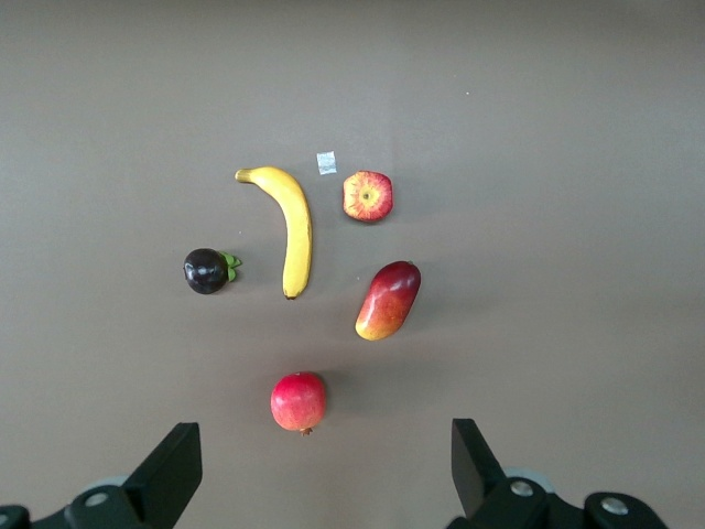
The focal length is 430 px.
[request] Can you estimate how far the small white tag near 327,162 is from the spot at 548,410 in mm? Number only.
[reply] 494
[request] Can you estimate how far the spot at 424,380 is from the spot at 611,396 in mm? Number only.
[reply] 287
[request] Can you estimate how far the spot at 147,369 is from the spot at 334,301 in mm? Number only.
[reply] 298
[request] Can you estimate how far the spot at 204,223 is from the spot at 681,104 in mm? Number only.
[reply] 687
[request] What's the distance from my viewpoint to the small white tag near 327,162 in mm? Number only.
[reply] 594
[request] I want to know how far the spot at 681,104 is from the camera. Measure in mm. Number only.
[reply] 588
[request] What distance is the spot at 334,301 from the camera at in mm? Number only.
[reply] 620
